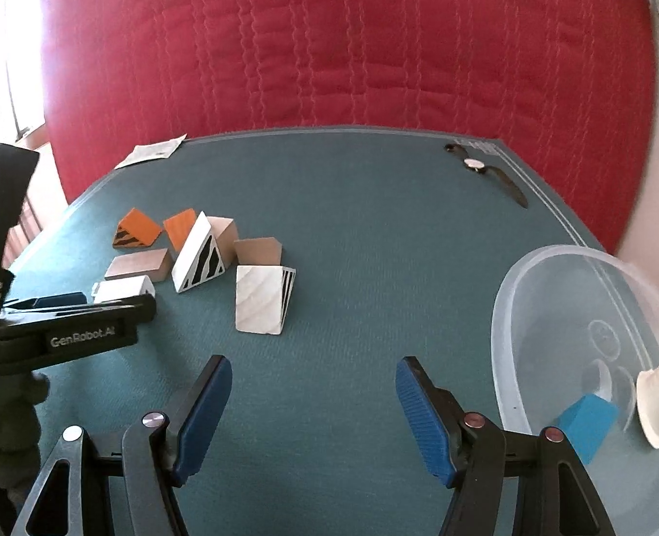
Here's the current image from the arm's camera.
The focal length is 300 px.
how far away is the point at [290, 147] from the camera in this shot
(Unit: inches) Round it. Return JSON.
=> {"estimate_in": 17}
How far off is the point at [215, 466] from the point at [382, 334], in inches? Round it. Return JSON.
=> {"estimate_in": 5}
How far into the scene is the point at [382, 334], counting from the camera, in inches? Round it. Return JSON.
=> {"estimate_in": 7}
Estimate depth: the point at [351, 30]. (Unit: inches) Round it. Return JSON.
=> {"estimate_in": 16}
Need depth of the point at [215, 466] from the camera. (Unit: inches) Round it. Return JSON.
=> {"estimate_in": 4}
